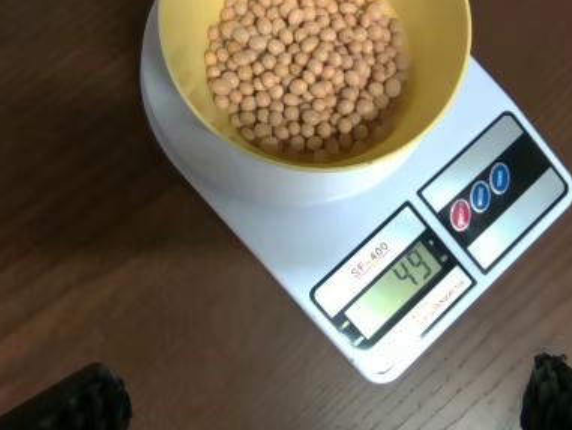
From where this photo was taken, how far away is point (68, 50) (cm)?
roughly 27 cm
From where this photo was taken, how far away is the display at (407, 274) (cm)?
roughly 24 cm
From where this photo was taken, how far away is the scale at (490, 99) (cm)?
roughly 25 cm
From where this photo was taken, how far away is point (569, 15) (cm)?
roughly 28 cm
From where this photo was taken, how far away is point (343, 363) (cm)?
roughly 25 cm
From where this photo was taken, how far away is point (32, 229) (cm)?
roughly 26 cm
